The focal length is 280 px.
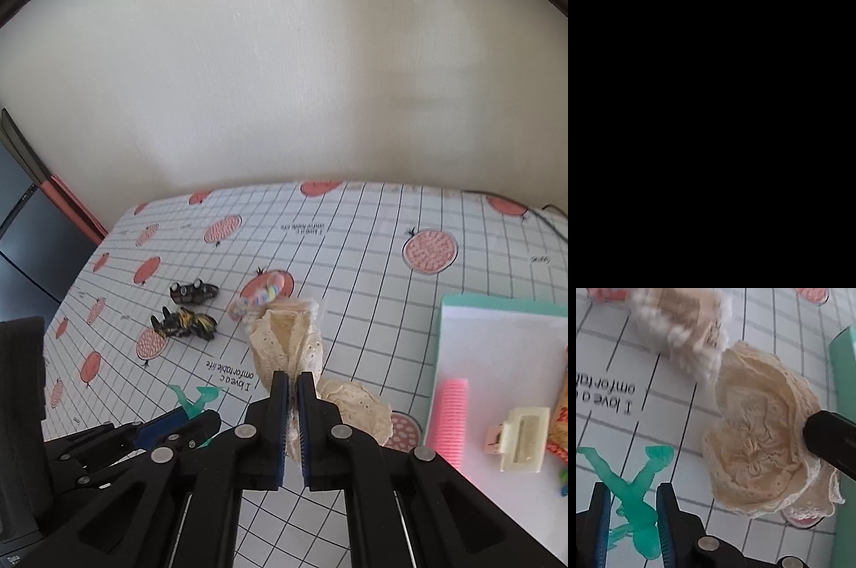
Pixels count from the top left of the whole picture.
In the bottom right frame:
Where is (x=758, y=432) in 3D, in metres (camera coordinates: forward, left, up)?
(0.130, -0.020, -0.002)

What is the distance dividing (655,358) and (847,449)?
13.2 centimetres

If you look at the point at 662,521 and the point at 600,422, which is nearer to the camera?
the point at 662,521

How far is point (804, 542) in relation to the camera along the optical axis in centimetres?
18.7

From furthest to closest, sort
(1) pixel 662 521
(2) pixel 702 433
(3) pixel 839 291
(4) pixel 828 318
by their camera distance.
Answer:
(3) pixel 839 291 > (4) pixel 828 318 > (2) pixel 702 433 > (1) pixel 662 521

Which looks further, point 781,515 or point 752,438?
point 781,515

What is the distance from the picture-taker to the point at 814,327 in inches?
9.91

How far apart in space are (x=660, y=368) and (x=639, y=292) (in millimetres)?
52

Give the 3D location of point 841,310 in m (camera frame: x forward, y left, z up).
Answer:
(0.284, -0.157, 0.129)

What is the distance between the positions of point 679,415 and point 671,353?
0.130 feet

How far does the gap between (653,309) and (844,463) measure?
12.9 cm

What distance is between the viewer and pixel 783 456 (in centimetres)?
12.9

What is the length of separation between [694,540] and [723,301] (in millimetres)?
159

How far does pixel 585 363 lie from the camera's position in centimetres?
16.0

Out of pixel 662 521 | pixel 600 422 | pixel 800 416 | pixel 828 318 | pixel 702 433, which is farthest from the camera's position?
pixel 828 318

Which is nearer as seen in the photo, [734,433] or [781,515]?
[734,433]

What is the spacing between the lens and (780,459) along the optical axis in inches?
5.10

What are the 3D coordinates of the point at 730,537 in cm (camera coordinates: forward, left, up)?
(16.7, -1.2, -6.8)

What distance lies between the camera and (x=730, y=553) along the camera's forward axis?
0.08 meters

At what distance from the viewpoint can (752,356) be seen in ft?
0.42

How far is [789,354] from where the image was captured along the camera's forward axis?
22.6 cm

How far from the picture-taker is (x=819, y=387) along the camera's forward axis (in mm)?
230

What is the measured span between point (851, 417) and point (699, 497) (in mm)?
142
